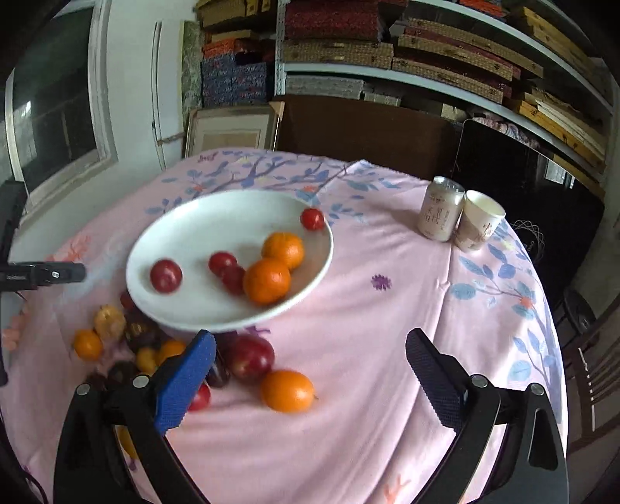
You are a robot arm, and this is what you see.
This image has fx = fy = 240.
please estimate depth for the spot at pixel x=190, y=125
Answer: 46.0 inches
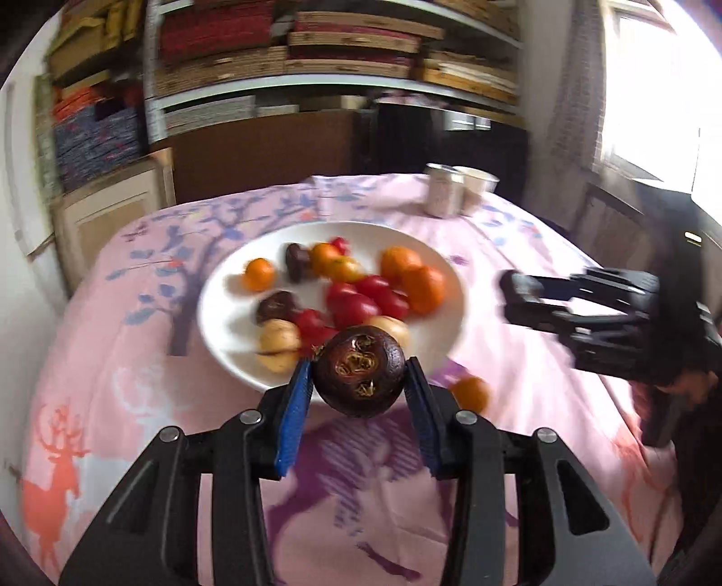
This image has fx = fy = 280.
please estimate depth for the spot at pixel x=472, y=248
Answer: 15.4 inches
